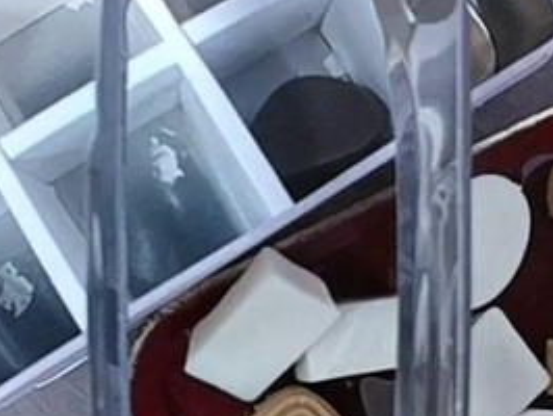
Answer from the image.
Input: How far is the surface at (167, 244) from me, looking through this camera?
Output: 7.4 in
Input: How far is the surface at (192, 179) from me, looking through this camera?
Output: 7.4 in
Input: How far is the surface at (208, 184) from me, looking through this camera?
Output: 7.4 in
Input: How far is the surface at (242, 42) from me, looking through this camera?
Output: 6.6 in
Input: How far is the surface at (373, 132) from me, looking through this camera?
Output: 6.7 in
